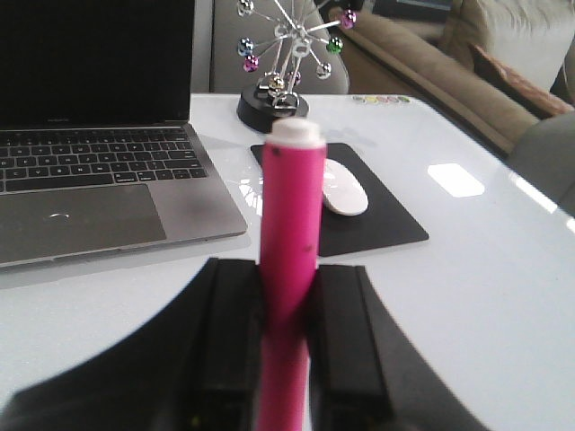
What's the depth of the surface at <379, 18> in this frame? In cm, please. about 157.3 centimeters
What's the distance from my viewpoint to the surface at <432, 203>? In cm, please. about 60.2 centimeters
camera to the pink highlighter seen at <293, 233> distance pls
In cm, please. about 9.9 centimeters
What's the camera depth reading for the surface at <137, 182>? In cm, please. about 46.5 centimeters
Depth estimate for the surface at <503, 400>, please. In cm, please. about 38.0 centimeters
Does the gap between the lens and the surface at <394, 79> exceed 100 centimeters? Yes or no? yes
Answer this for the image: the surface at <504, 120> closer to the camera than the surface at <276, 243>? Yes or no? no
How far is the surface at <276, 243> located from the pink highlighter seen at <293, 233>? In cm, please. about 0.5 centimeters
